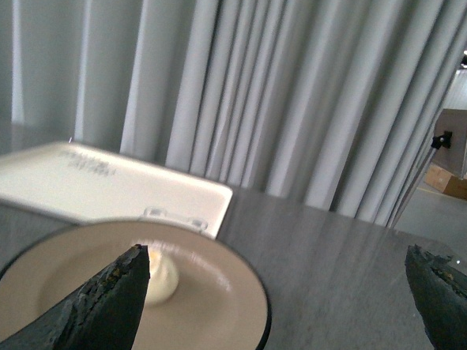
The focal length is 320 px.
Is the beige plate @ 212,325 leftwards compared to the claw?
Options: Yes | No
Yes
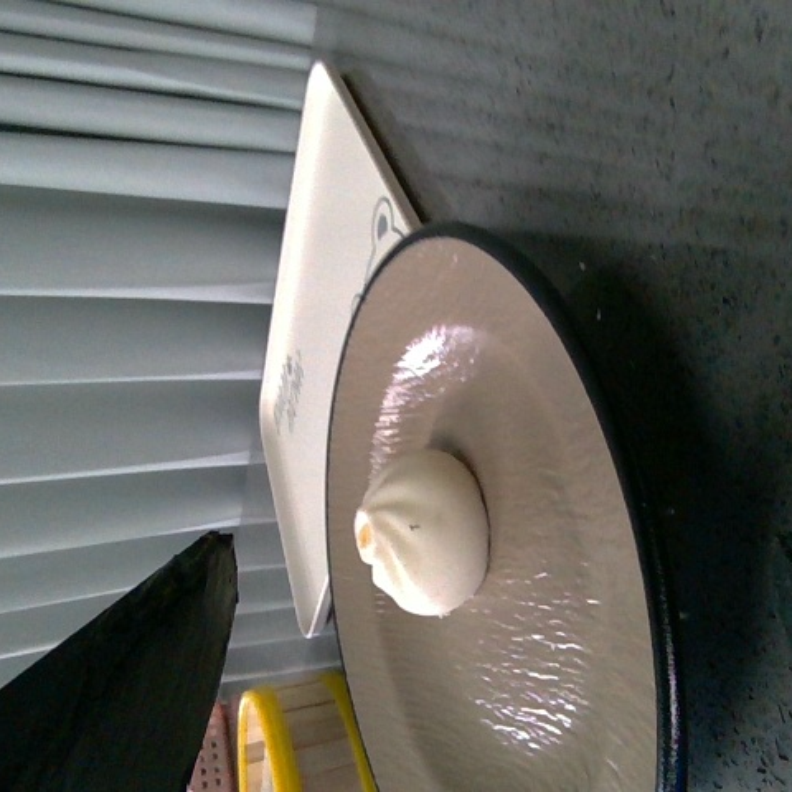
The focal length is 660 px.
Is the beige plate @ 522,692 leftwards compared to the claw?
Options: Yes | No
No
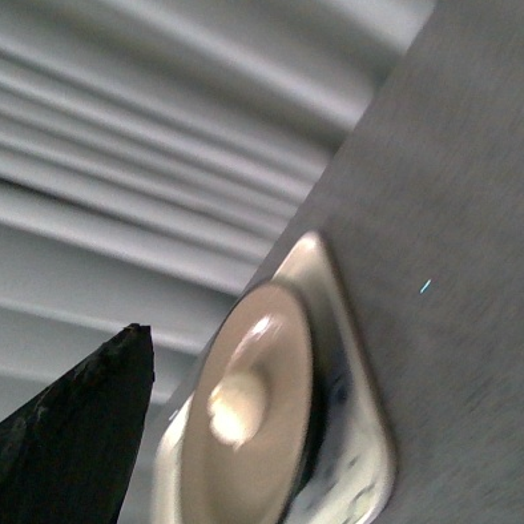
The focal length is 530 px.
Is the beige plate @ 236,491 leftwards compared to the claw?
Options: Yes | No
Yes
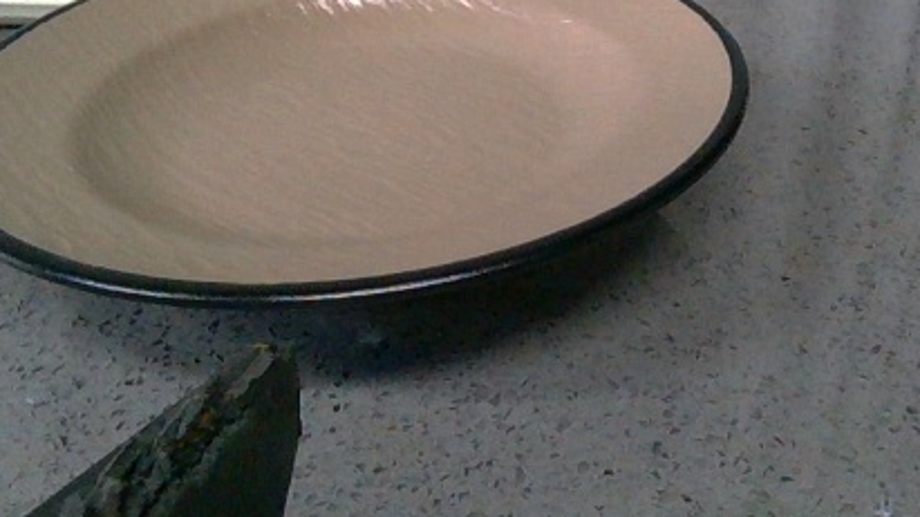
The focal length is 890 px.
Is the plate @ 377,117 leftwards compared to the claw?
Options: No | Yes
Yes
